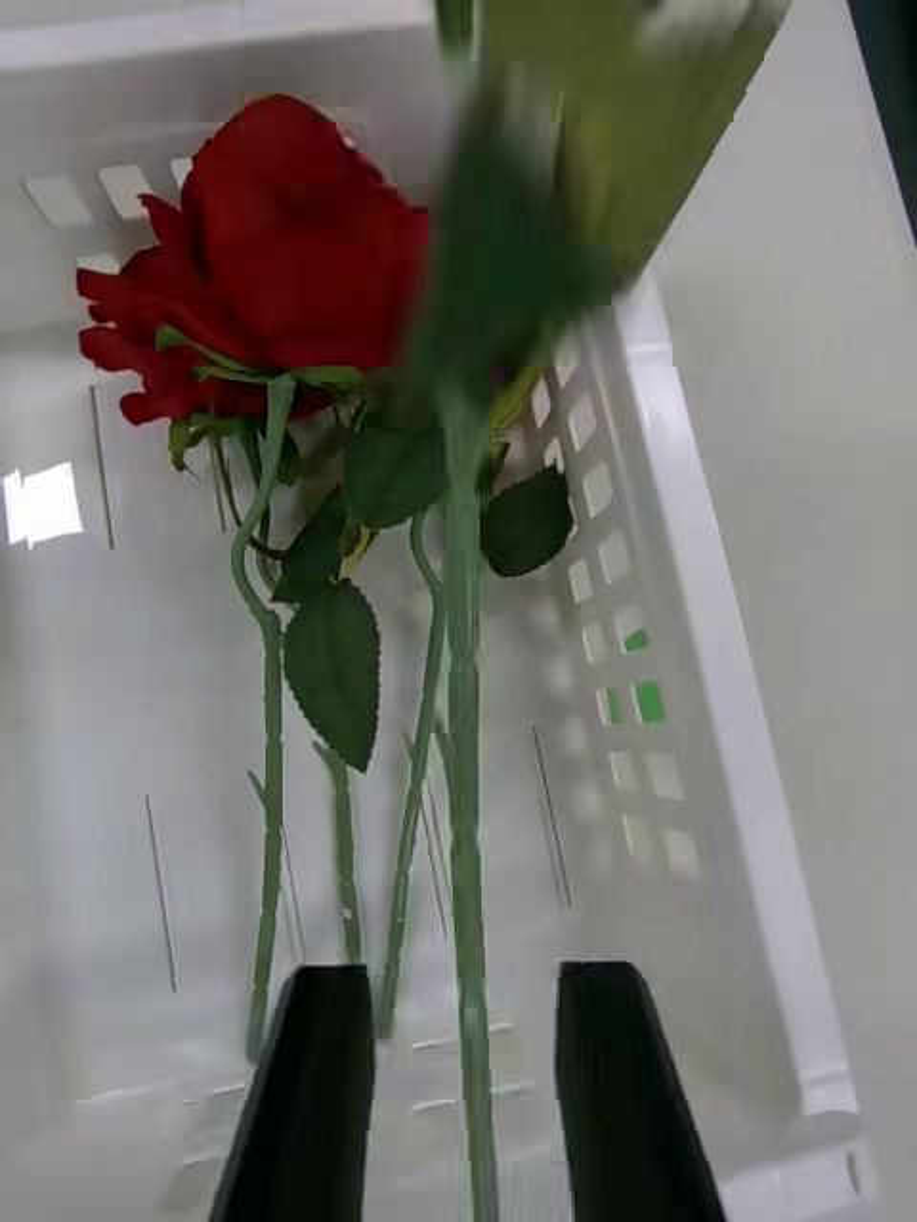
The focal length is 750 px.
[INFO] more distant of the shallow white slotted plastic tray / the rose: The shallow white slotted plastic tray
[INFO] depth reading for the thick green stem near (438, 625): 313 millimetres
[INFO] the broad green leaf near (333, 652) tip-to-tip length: 51 millimetres
